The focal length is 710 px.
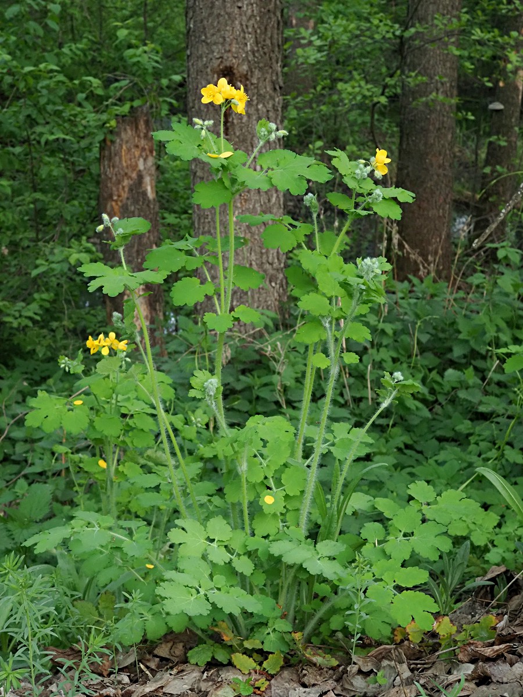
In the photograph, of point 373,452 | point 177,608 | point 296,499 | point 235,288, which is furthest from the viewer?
point 235,288

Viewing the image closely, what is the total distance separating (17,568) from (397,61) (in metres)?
8.11

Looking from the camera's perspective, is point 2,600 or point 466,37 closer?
point 2,600

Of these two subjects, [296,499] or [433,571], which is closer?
[296,499]

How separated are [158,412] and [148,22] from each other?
755cm

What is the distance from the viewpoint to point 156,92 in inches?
251

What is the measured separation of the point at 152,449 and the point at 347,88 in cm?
459

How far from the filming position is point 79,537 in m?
2.19

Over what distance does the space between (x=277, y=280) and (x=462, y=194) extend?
7491 mm

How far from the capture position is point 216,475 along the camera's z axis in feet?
11.7

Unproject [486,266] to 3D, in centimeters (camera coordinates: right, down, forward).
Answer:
(278, -101, 884)

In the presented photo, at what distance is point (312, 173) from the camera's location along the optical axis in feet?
6.98

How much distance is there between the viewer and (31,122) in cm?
650

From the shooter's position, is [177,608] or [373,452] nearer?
[177,608]

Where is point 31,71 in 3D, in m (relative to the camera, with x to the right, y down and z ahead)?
(-1.69, -2.04, 5.24)

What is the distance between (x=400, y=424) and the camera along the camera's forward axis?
4074mm

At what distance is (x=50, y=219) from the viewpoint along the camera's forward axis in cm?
702

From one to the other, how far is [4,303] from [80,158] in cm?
170

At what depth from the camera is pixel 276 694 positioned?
2125mm

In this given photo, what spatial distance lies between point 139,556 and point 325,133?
7122 millimetres

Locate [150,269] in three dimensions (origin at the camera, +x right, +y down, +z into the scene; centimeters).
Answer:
(-37, -27, 240)

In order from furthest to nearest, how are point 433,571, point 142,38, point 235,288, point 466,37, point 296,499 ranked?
point 142,38 → point 466,37 → point 235,288 → point 433,571 → point 296,499

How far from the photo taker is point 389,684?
84.0 inches
